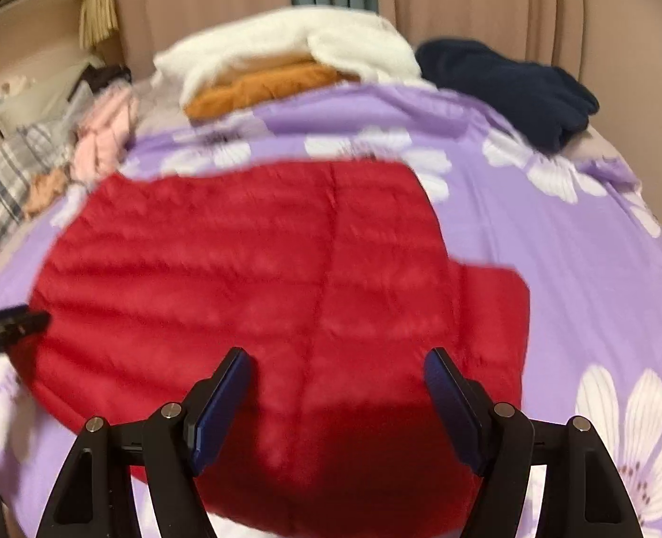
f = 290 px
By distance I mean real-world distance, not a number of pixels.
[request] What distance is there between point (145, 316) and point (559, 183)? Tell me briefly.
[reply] The 3D distance between point (145, 316) and point (559, 183) comes to 48.2 cm.
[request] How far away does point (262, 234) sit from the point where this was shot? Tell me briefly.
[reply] The z-distance from the camera to point (262, 234) is 17.4 cm.
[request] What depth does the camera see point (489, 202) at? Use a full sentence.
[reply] Seen from the camera, point (489, 202) lies at a depth of 28.8 cm.
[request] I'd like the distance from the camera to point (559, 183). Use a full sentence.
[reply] From where the picture was taken, point (559, 183) is about 30.6 cm away.
